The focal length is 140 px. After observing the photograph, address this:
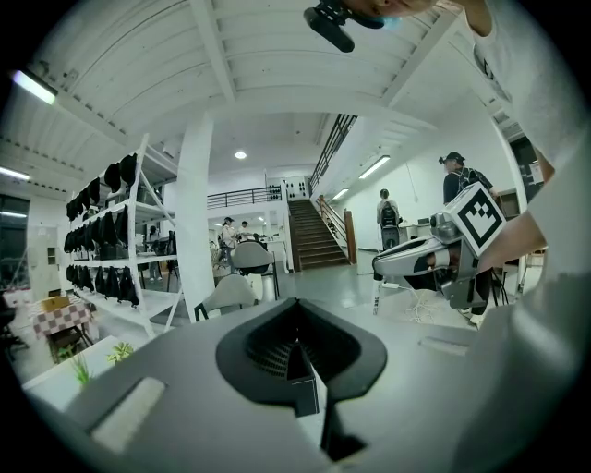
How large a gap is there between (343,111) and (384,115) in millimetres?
598

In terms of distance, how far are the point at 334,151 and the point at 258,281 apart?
11.543ft

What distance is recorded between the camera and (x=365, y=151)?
2579mm

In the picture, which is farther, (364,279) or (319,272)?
(319,272)

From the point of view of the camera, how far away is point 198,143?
1063 mm

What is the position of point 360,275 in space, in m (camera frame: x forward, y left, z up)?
(2.197, -1.075, -0.718)

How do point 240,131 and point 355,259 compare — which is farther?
point 240,131

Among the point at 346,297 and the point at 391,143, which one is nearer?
the point at 346,297

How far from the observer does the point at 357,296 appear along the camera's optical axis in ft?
4.922

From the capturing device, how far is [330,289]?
1.839 meters

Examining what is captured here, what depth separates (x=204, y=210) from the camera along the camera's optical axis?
1.192 metres

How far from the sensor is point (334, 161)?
10.695 feet

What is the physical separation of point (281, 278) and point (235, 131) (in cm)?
510.4

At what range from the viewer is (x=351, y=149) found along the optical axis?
94.96 inches

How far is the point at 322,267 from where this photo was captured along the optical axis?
3.101m

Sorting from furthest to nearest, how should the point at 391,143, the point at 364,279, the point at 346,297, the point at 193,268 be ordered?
the point at 391,143
the point at 364,279
the point at 346,297
the point at 193,268

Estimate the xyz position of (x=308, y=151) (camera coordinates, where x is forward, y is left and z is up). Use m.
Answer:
(5.734, -0.522, 3.672)

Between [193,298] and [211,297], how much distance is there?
186 millimetres

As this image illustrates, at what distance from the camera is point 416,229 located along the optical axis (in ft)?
7.103

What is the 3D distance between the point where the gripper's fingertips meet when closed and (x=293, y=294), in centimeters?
187.9

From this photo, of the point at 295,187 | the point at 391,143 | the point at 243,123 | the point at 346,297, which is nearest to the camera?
the point at 346,297

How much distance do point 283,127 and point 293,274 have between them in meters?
5.011

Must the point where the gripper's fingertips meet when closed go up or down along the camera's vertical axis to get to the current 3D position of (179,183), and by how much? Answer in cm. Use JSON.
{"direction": "up", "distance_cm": 51.6}

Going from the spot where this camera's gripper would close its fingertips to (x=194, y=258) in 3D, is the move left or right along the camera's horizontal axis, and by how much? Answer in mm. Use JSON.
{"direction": "left", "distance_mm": 894}

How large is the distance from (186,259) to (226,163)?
6.043 meters

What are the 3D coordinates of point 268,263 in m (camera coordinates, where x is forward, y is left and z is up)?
(1.483, 0.316, -0.329)

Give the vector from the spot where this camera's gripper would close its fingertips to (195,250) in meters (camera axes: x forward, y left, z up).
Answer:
(0.942, 0.894, -0.097)
